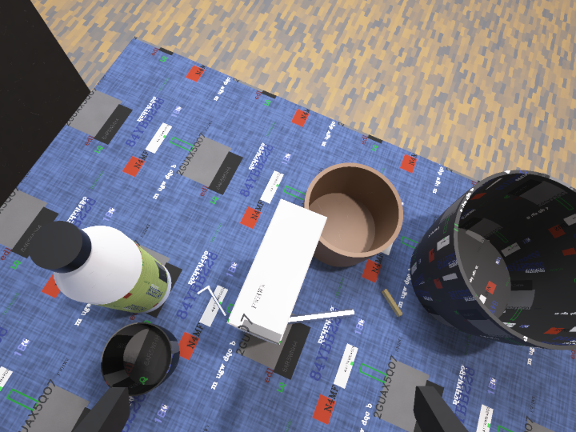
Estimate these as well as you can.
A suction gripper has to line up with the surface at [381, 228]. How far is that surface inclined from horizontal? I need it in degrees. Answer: 86°.
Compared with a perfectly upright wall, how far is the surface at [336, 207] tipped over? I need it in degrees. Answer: 90°.
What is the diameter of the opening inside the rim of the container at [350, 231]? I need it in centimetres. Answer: 9.4 cm.
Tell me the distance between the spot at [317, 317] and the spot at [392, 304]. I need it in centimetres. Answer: 8.7 cm.
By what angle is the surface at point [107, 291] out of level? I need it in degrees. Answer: 67°.
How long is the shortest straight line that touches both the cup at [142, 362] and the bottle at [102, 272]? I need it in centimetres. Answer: 1.2 cm.
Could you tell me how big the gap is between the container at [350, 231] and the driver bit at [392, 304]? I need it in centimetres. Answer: 3.9 cm.
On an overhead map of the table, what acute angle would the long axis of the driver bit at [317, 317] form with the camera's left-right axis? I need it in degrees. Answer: 7°.
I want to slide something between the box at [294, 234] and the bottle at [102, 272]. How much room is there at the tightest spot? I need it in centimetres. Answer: 8.4 cm.
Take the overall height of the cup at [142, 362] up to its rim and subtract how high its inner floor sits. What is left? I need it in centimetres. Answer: 4.6 cm.
